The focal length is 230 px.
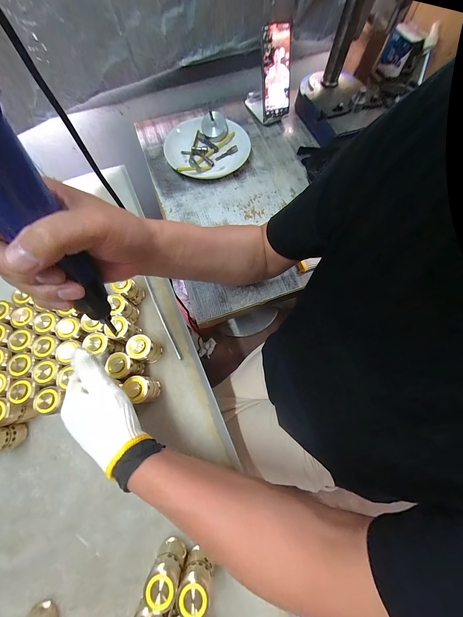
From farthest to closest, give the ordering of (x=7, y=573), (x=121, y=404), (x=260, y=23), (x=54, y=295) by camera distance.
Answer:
(x=260, y=23), (x=7, y=573), (x=121, y=404), (x=54, y=295)

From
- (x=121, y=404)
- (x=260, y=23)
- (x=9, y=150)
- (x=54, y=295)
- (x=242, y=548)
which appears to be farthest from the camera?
(x=260, y=23)

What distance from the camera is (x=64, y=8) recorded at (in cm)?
35.6

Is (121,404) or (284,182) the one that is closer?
(121,404)

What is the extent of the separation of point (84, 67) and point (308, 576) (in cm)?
83.0

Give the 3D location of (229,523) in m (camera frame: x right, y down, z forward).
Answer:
(-0.002, 0.208, 0.219)

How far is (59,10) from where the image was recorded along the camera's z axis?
0.367 m

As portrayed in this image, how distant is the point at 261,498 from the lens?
241 millimetres

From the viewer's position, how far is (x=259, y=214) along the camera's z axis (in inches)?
20.11

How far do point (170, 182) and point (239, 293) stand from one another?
12.74 inches

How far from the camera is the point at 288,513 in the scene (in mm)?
230

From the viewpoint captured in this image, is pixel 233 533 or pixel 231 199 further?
pixel 231 199

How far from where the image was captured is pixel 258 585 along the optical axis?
0.659ft

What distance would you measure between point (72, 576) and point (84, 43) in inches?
33.57

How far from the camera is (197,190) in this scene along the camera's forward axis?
527 mm

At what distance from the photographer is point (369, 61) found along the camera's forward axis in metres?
0.596

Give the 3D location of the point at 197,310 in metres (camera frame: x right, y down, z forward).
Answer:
(-0.066, 0.004, 0.436)

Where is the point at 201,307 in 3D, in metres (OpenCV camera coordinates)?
(-0.057, -0.002, 0.438)

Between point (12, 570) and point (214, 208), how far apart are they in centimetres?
67.5

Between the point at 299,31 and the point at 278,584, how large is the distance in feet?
3.039

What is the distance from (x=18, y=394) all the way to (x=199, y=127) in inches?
25.48

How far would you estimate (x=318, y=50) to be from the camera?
0.550 metres

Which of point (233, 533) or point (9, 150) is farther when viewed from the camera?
point (233, 533)
